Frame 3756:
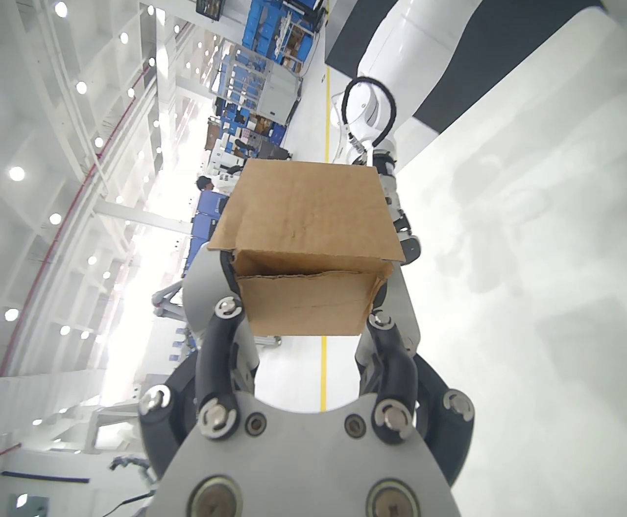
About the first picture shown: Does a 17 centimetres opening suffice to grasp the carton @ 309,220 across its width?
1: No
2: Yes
2: Yes
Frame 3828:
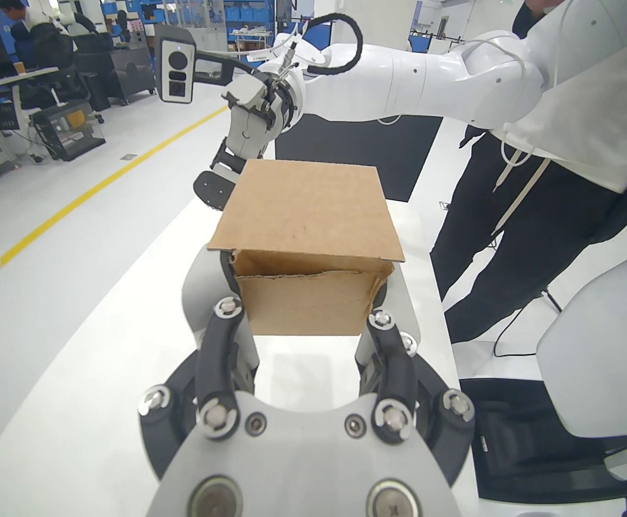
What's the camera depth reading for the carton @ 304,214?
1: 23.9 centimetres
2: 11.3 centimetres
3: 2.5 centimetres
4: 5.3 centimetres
2: 11.3 centimetres
